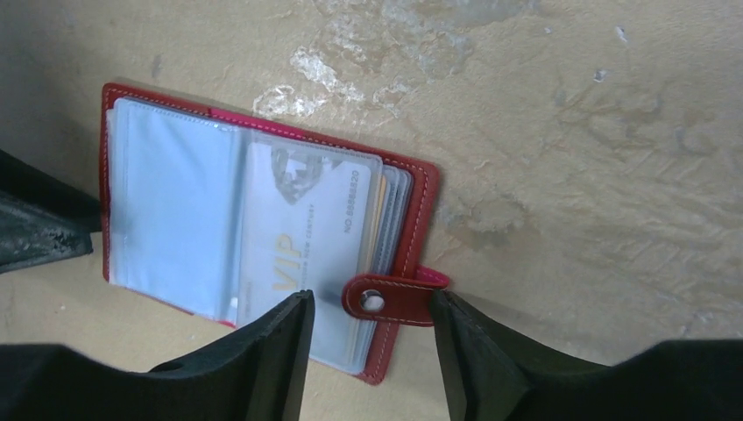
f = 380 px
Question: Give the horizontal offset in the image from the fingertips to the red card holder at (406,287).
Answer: 1.3 cm to the right

